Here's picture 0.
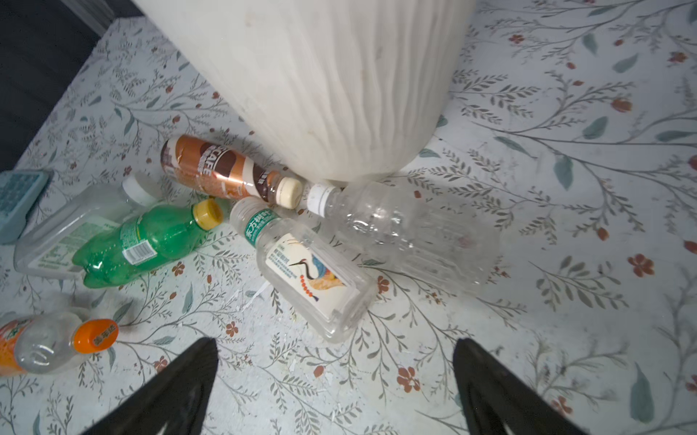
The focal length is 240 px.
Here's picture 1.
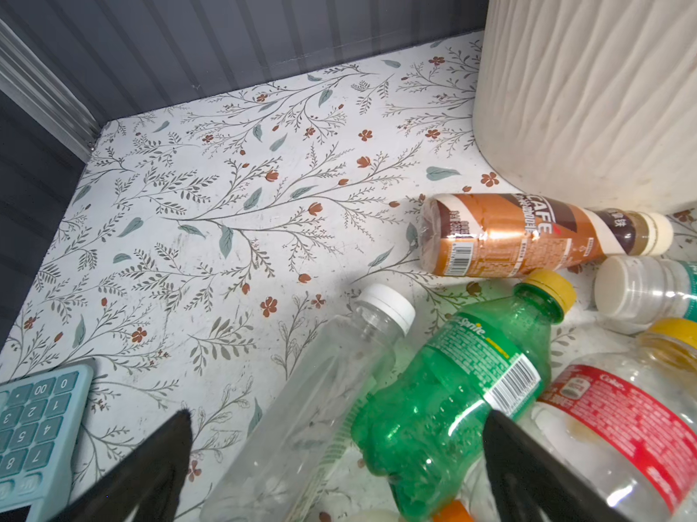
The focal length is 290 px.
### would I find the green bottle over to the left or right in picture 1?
right

